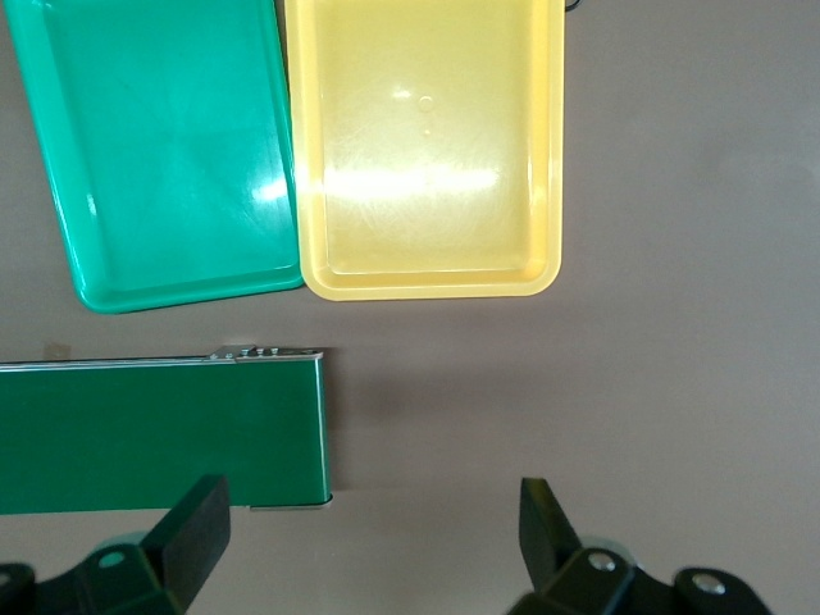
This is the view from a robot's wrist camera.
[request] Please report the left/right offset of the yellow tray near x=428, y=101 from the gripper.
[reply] 1.2 in to the right.
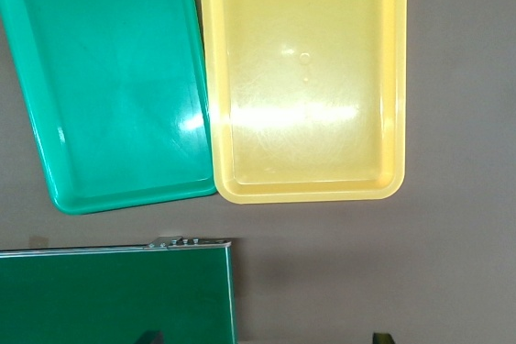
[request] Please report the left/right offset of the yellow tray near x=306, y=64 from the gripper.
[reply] 1.1 in to the right.
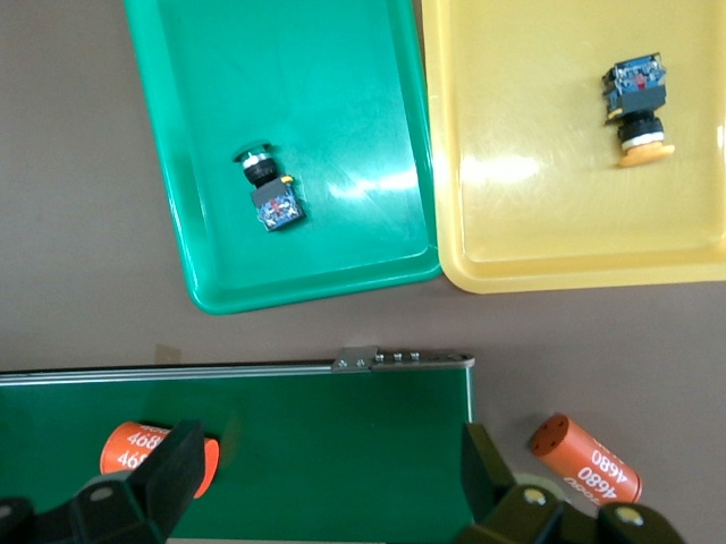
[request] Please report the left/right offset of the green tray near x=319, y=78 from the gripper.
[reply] 1.2 in to the left.
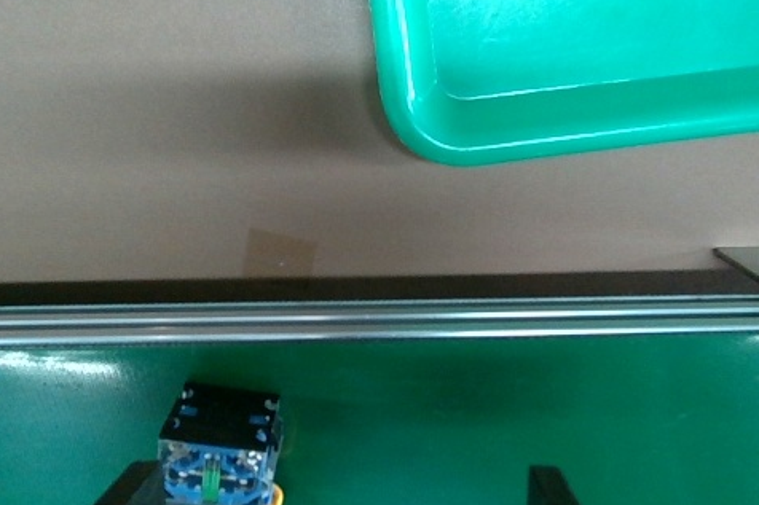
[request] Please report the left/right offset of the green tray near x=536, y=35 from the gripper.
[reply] 2.6 in to the right.
